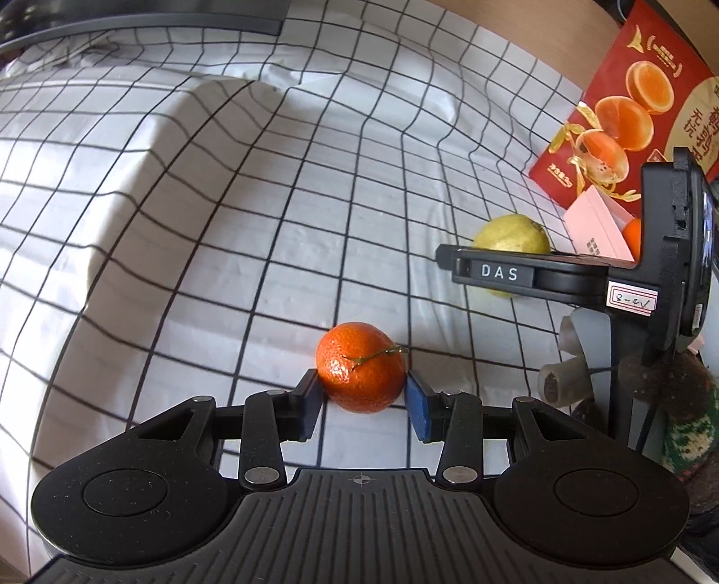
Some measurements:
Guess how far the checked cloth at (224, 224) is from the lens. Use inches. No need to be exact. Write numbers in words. Eight inches
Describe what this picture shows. A black gripper holds an orange citrus fruit above a white cloth with a dark grid pattern, with a yellow-green fruit, a red box and another black device nearby.
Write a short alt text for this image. A black gripper grasping an orange citrus fruit over a checked cloth.
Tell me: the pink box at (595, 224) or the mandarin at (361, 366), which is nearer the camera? The mandarin
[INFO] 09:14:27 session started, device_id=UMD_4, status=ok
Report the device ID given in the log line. The device ID is UMD_4.
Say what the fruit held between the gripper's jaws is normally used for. Eating, or making juice
